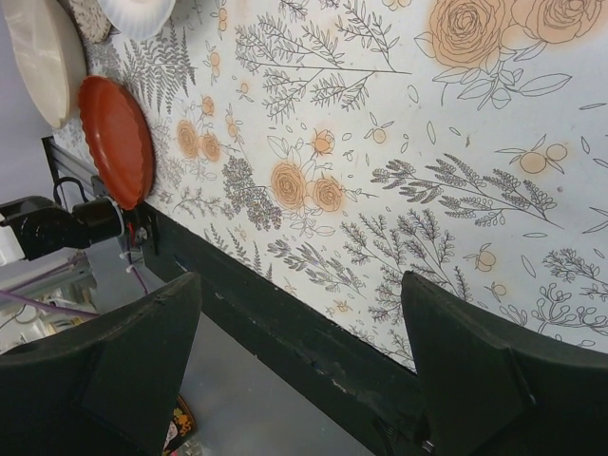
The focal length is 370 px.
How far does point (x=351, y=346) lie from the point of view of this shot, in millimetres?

about 324 millimetres

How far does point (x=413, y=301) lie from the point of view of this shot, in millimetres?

about 132 millimetres

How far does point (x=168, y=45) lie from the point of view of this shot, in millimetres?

about 358 millimetres

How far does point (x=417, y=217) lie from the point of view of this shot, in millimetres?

about 239 millimetres

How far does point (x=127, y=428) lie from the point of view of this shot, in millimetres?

about 88 millimetres

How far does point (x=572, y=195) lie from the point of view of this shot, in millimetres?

about 179 millimetres

